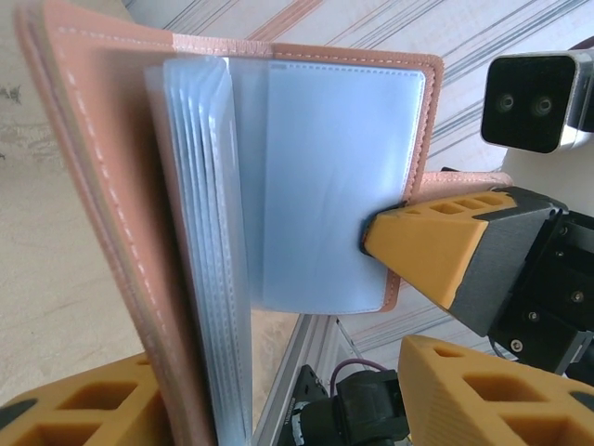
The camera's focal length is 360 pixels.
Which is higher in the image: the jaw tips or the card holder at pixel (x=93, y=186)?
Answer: the card holder at pixel (x=93, y=186)
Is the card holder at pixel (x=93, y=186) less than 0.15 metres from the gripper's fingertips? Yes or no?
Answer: yes
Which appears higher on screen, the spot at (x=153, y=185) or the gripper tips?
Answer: the spot at (x=153, y=185)
